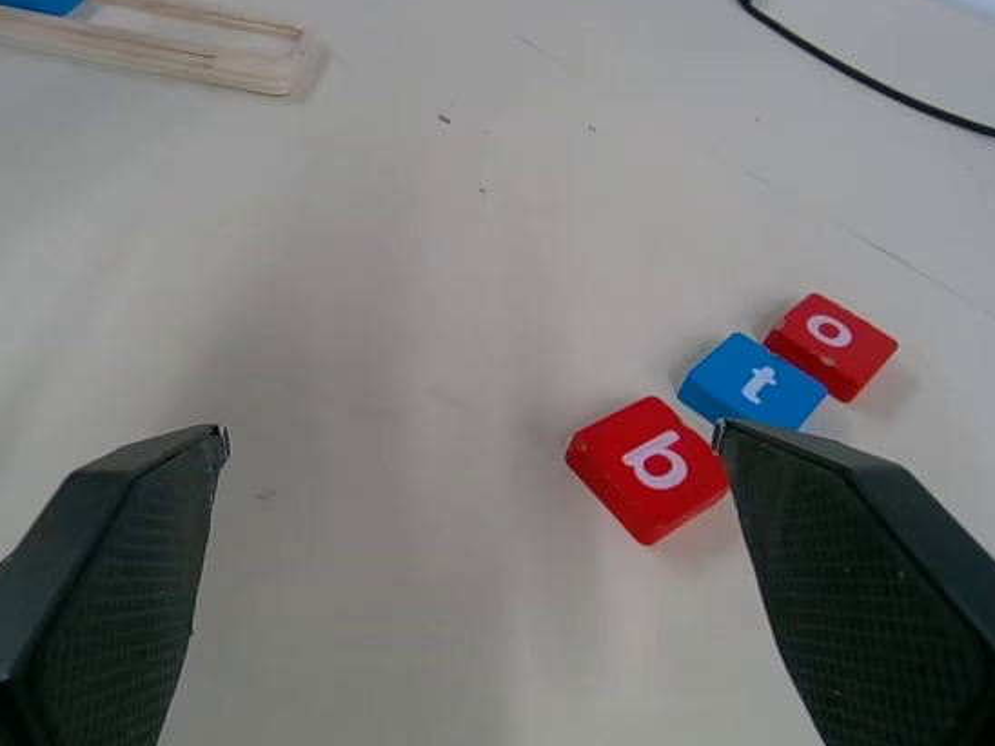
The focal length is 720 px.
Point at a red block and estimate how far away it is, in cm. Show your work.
Location: (641, 461)
Endpoints: (605, 418), (693, 516)
Apparent size = sqrt((693 - 605)**2 + (516 - 418)**2) = 132 px
Real size ~ 3.4 cm
Depth = focal length * real size / apparent size = 720 * 3.4 / 132 = 18.5 cm
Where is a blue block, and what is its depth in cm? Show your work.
Location: (743, 380)
Endpoints: (703, 362), (799, 424)
Apparent size = sqrt((799 - 703)**2 + (424 - 362)**2) = 114 px
Real size ~ 3.2 cm
Depth = focal length * real size / apparent size = 720 * 3.2 / 114 = 20.2 cm
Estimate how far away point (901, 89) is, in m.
0.37
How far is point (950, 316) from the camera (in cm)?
26.0
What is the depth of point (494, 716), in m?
0.15
